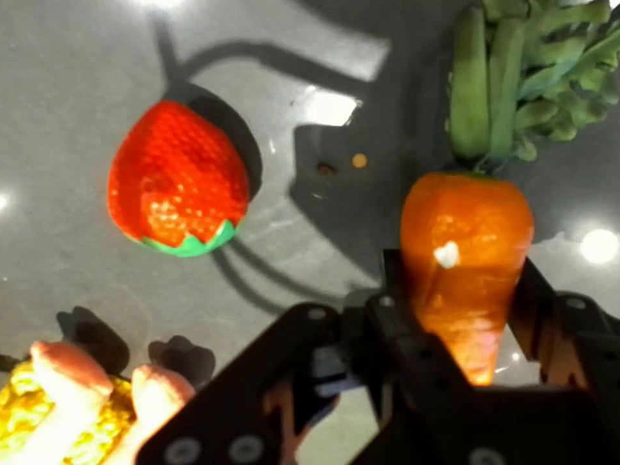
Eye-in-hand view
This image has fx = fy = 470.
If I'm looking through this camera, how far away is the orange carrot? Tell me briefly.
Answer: Roughly 0.135 m.
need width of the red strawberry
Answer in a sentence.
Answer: That'd be about 0.043 m.
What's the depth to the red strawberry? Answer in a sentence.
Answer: It's roughly 0.143 m from the lens.
